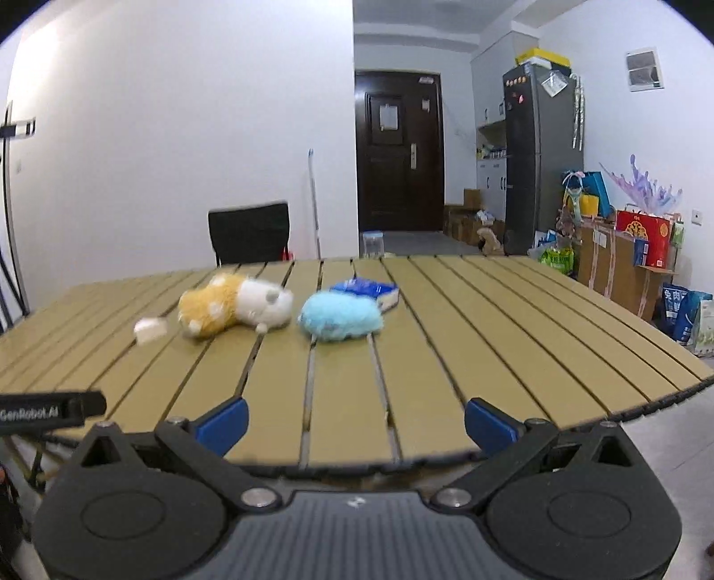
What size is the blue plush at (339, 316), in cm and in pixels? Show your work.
True span ~ 8.5 cm
Edge pixels: (298, 316), (381, 316)
Apparent span = 381 - 298 = 83 px
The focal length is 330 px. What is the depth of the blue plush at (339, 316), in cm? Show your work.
Depth = focal length * true span / apparent span = 330 * 8.5 / 83 = 33.8 cm
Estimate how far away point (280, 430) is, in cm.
21.8
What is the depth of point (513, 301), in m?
0.432
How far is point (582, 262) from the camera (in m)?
1.701
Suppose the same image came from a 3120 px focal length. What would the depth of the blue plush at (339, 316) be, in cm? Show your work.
Depth = focal length * true span / apparent span = 3120 * 8.5 / 83 = 319.5 cm
